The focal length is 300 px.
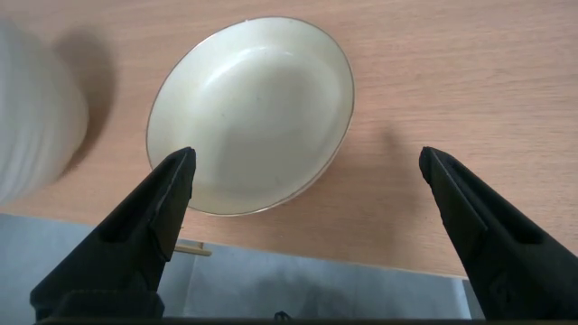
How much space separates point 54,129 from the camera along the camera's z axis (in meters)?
0.21

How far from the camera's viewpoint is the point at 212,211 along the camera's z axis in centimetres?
17.8

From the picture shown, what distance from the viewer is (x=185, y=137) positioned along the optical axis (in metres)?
0.22

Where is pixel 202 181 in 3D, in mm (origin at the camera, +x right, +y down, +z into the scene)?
(-58, 14, 205)

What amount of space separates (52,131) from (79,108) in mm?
30

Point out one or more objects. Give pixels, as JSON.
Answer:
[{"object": "shallow cream dish", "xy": [248, 114]}]

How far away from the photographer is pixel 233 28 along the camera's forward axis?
0.22 m

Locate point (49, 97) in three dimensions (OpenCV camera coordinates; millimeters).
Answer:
(-162, -44, 202)

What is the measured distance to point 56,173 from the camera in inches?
9.18

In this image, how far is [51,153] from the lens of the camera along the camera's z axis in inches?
8.48

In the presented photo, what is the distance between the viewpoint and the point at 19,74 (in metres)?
0.18

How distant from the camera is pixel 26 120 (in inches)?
7.53
